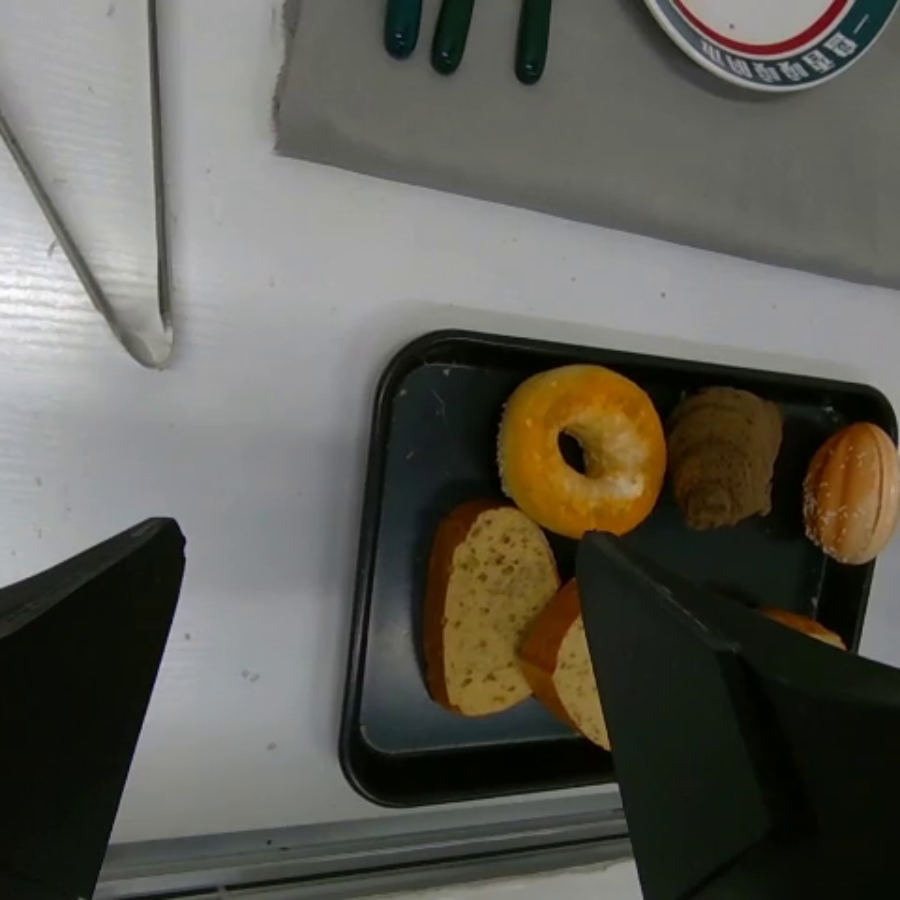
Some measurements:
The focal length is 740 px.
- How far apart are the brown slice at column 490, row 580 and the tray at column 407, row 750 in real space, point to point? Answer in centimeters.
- Close to 10.7 cm.
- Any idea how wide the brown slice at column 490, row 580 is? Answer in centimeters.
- 5.9 cm wide.
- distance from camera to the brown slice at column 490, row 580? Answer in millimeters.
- 368 mm or so.
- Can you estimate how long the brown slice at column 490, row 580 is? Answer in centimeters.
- It's about 11.0 cm long.
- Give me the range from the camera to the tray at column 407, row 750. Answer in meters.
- 0.392 m from the camera.
